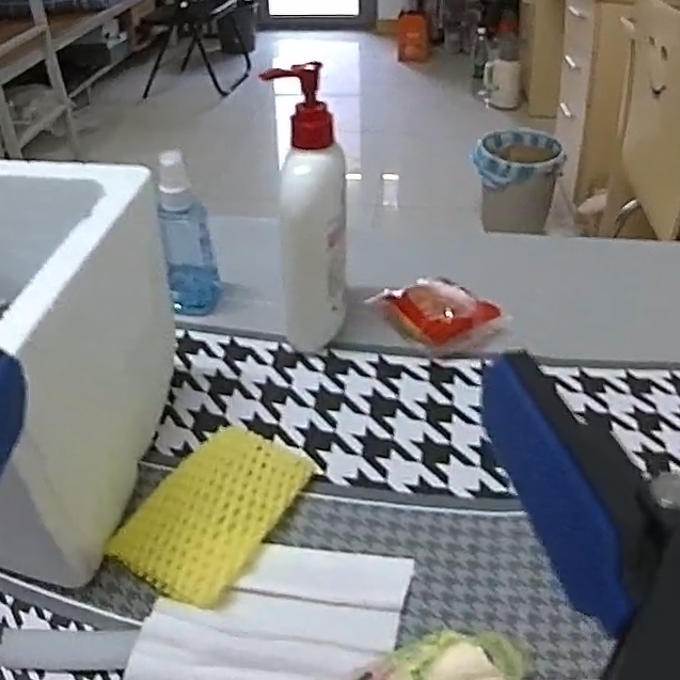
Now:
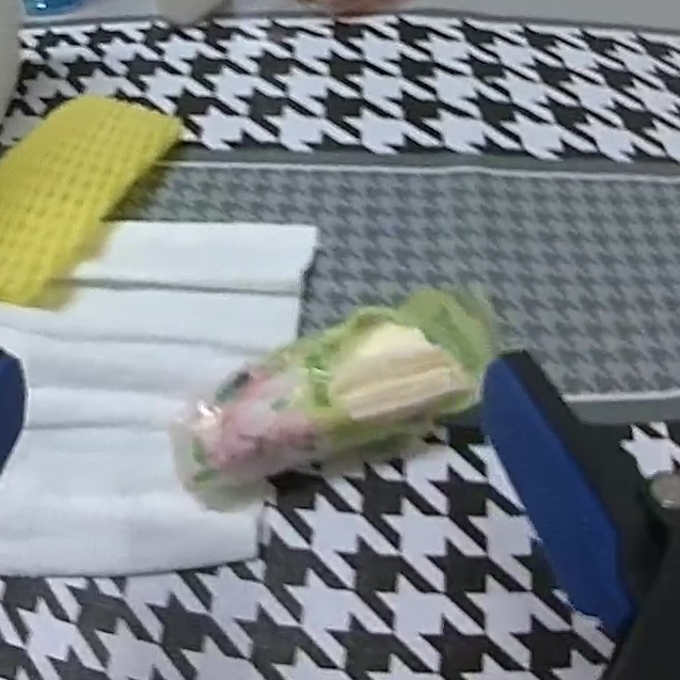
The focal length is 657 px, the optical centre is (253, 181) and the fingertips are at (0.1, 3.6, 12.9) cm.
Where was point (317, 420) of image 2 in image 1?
out of view
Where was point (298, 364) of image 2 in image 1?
[406, 672]
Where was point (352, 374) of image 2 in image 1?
out of view
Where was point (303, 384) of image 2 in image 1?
out of view
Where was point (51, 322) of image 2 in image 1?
[223, 622]
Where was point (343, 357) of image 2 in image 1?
[433, 668]
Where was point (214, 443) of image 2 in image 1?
out of view
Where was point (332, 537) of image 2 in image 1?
out of view
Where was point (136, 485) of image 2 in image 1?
out of view
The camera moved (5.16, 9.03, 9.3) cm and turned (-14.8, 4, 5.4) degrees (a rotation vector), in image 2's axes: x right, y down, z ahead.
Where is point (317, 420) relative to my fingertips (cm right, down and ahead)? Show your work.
Same point in image 1: out of view, so can't triangulate
Estimated depth ≈ 15.5 cm
Right of the camera ≈ 1.6 cm
Down from the camera ≈ 5.9 cm
From the fingertips = (right, down, depth) - fingertips = (1.6, 5.9, 15.5) - (0.1, 3.6, 12.9) = (1.5, 2.3, 2.6) cm
If I closed now, would that point be between the fingertips? no
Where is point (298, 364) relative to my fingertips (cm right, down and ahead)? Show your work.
Same point in image 1: (406, 672)
Lens distortion: too large to triangulate
Estimated depth ≈ 16.4 cm
Right of the camera ≈ 1.2 cm
Down from the camera ≈ 4.7 cm
From the fingertips = (right, down, depth) - fingertips = (1.2, 4.7, 16.4) - (0.1, 3.6, 12.9) = (1.1, 1.1, 3.5) cm
If I closed now, would that point be between the fingertips? no
